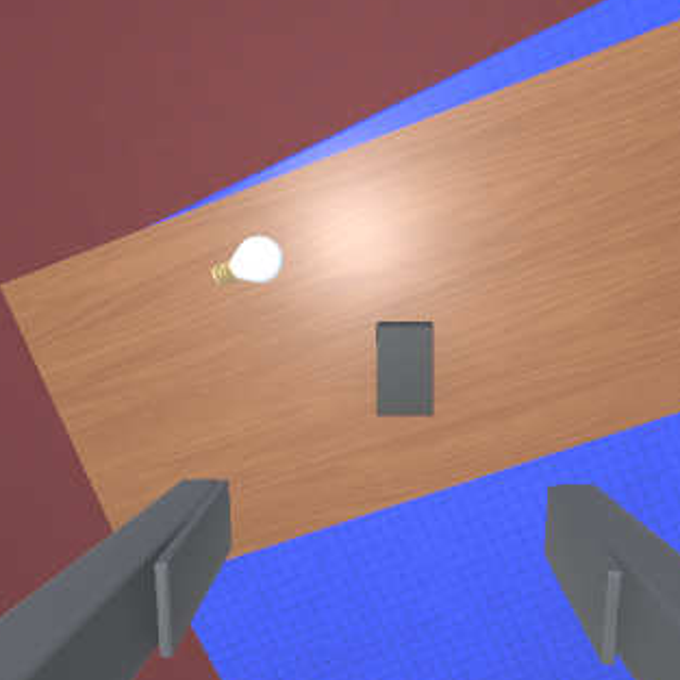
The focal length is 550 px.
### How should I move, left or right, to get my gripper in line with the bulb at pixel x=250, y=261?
The bulb at pixel x=250, y=261? left.

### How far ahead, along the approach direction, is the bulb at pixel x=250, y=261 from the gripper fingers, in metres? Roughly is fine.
About 0.24 metres, forward only.

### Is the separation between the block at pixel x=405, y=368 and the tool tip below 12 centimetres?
No.

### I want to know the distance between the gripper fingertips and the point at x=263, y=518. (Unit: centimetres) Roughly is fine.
My estimate: 32 centimetres.

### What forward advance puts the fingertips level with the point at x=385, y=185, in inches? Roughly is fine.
The point at x=385, y=185 is 11 inches ahead.

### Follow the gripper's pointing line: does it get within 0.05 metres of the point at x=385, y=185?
No.

